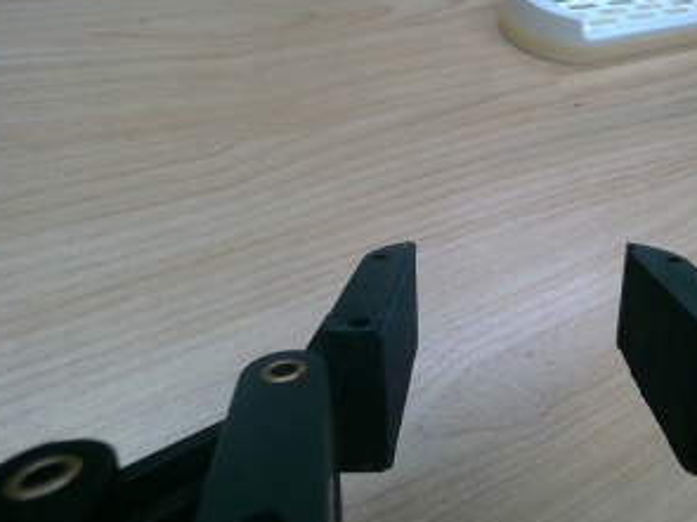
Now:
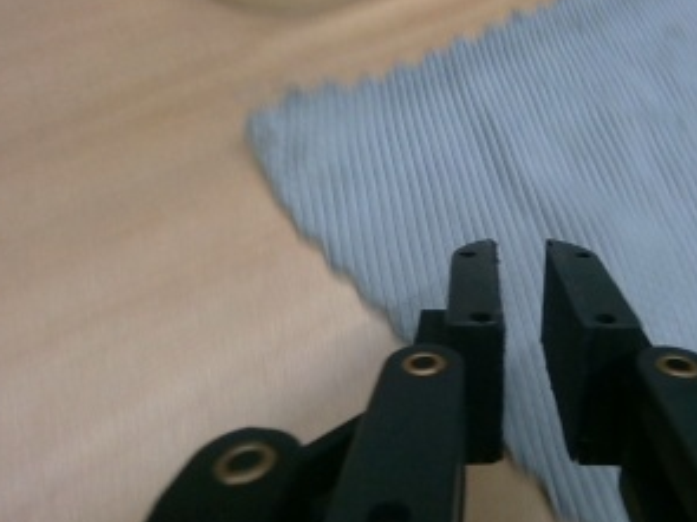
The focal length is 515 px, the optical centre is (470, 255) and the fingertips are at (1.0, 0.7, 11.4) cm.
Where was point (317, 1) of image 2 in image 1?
[592, 58]
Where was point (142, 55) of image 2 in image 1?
[487, 75]
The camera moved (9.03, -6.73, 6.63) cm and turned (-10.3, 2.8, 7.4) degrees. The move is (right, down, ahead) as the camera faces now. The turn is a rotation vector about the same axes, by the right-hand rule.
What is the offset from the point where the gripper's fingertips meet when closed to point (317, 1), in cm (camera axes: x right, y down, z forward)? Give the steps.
Same point in image 1: (592, 58)
Lens distortion: small
Without the rotation = (592, 58) rotated by (10.3, -2.8, -7.4) degrees = (541, -69)
Disparity in x = 541 - 317 = 224 px
Pixels from centre = 541 - 470 = 71 px
Depth = (focal length · move right - pixels from centre · move ahead) / disparity = (515 · 9.03 - 71 · 6.63) / 224 = (4650.45 - 470.73) / 224 = 4179.72 / 224 = 18.7 cm
Right of the camera = (x - centre x) · depth / focal length = (317 - 470) · 18.7 / 515 = -5.6 cm
Down from the camera = (y - centre y) · depth / focal length = (1 - 255) · 18.7 / 515 = -9.2 cm
From the fingertips = (right, down, depth) - fingertips = (-5.6, -9.2, 18.7) - (1.0, 0.7, 11.4) = (-6.6, -9.9, 7.3) cm
Between the fingers? no
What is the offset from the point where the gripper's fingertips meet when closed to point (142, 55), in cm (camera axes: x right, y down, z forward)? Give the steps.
Same point in image 1: (487, 75)
Lens distortion: small
Without the rotation = (487, 75) rotated by (10.3, -2.8, -7.4) degrees = (431, -36)
Disparity in x = 431 - 142 = 289 px
Pixels from centre = 431 - 470 = -39 px
Depth = (focal length · move right - pixels from centre · move ahead) / disparity = (515 · 9.03 - (-39) · 6.63) / 289 = (4650.45 - (-258.57)) / 289 = 4909.02 / 289 = 17.0 cm
Right of the camera ≈ -11.0 cm
Down from the camera ≈ -6.7 cm
From the fingertips = (right, down, depth) - fingertips = (-11.0, -6.7, 17.0) - (1.0, 0.7, 11.4) = (-12.0, -7.4, 5.6) cm
Between the fingers? no
